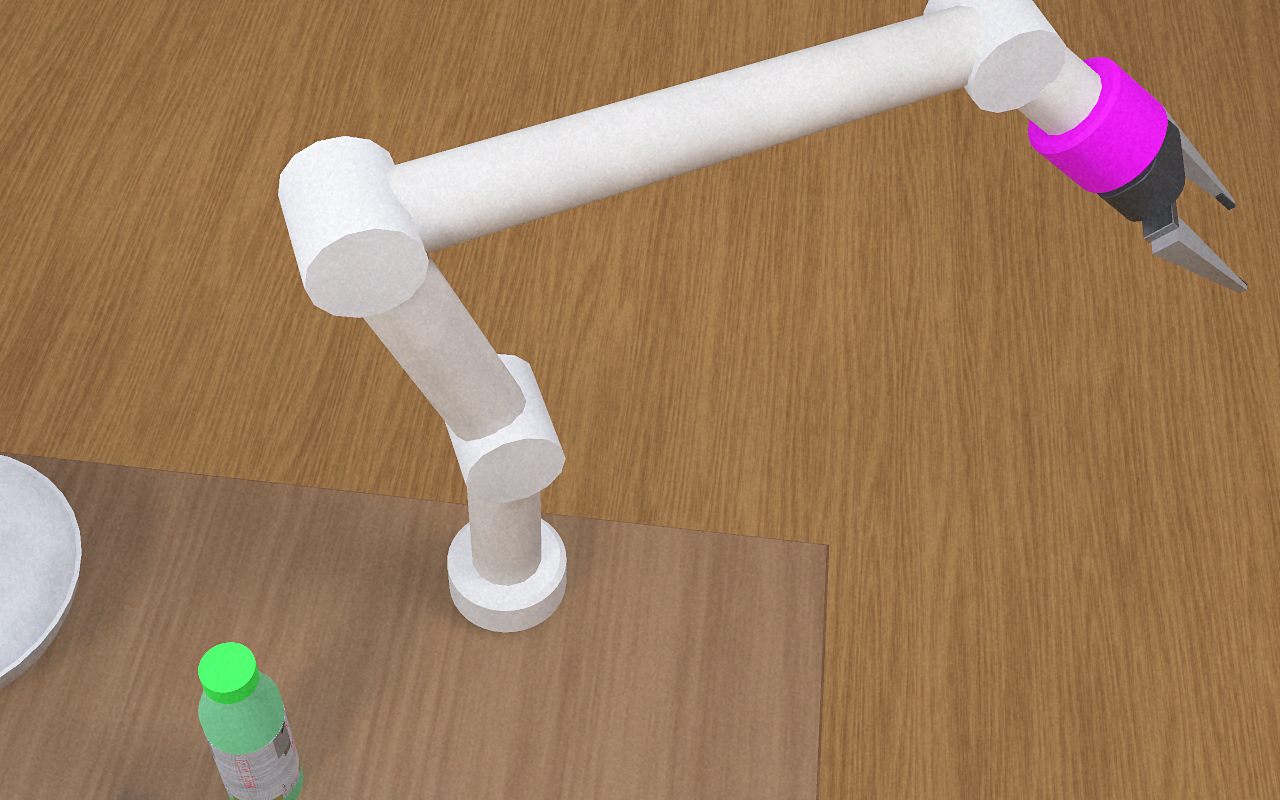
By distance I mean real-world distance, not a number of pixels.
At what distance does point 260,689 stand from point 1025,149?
75.08 inches

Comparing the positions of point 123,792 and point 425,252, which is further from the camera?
point 123,792

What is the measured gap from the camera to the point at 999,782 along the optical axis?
1.847 meters

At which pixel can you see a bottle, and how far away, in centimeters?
(247,727), 87.1 centimeters

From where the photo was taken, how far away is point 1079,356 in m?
2.250

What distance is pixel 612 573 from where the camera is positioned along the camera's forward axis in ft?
3.504

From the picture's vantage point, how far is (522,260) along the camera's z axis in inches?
91.32

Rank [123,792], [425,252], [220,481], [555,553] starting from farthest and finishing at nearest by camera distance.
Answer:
[220,481] > [555,553] > [123,792] > [425,252]

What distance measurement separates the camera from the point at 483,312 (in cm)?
225.5

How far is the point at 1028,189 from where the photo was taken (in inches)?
96.57

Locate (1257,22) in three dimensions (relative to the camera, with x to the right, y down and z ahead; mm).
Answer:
(1050, -642, 2726)

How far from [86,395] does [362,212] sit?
1537 mm

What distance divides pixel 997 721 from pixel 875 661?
158 millimetres

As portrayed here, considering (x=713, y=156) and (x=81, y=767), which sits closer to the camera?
(x=713, y=156)

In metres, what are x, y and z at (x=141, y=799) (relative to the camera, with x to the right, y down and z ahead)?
(-0.298, 0.239, 0.958)

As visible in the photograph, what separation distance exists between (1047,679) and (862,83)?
1246 mm

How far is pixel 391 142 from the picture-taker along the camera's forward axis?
246.0cm

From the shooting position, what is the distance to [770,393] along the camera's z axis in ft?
7.174
